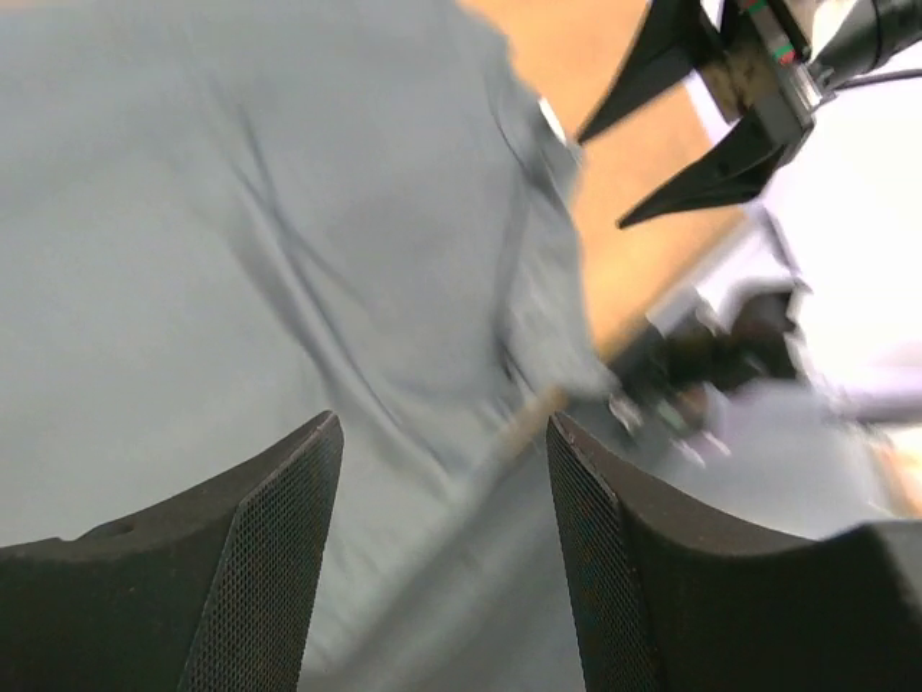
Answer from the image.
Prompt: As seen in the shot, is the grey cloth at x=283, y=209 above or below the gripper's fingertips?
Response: Above.

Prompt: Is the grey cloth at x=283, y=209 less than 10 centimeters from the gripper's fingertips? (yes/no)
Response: No.

